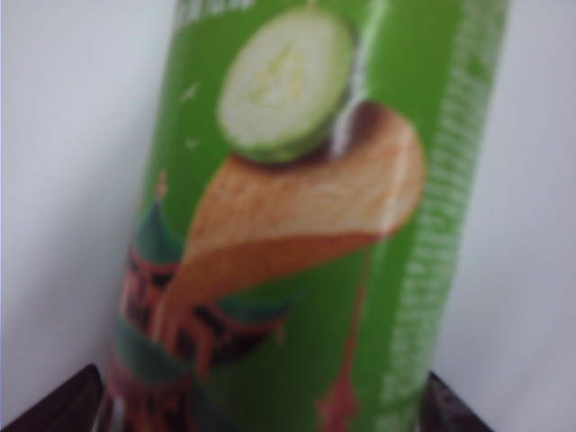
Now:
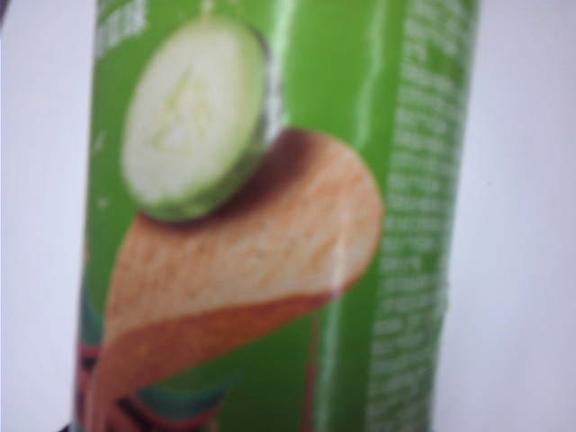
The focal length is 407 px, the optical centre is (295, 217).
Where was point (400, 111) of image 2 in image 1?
moved
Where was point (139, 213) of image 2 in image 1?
moved
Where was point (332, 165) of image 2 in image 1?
moved
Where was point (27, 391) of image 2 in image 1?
out of view
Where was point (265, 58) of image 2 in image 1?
moved
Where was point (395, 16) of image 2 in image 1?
moved
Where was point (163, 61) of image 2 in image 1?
moved
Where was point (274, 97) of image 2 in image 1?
moved
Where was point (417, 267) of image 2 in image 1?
moved
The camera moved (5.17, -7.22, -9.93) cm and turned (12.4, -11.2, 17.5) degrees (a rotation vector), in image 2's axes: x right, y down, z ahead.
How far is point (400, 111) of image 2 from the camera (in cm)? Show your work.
Same point in image 1: it moved, so can't triangulate
Depth: about 4.6 cm
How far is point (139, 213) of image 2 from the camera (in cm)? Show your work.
Same point in image 1: it moved, so can't triangulate
Depth: about 4.8 cm
